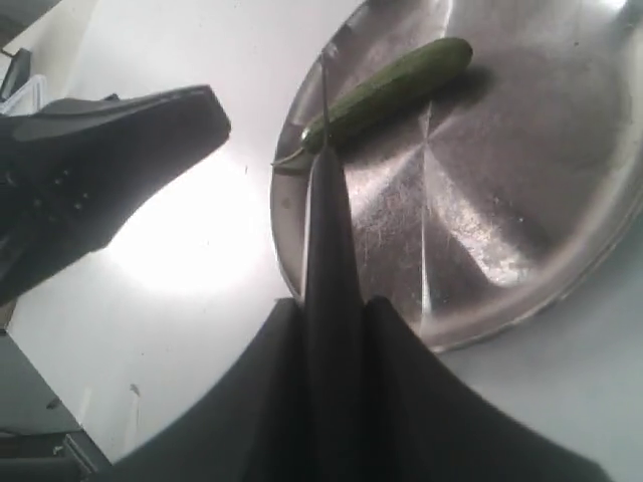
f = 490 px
Q: How distant is the vegetable @ (x=397, y=84) from pixel (x=429, y=324) in centimeters? Round it. Use a full sentence.
A: A straight line from pixel (x=429, y=324) to the vegetable @ (x=397, y=84) would be 15 cm long.
Q: quick q: the vegetable @ (x=397, y=84) under 50 cm from the cam? True or false?
A: True
Q: What is the depth value of pixel (x=589, y=86) in centimeters? Round it. Use a full sentence.
A: Along the camera's viewing axis, pixel (x=589, y=86) is 26 cm out.
Q: What distance separates pixel (x=97, y=27) from pixel (x=583, y=49) in centimeters? Round it. Use a full sentence.
A: The segment joining pixel (x=97, y=27) and pixel (x=583, y=49) has a length of 108 cm.
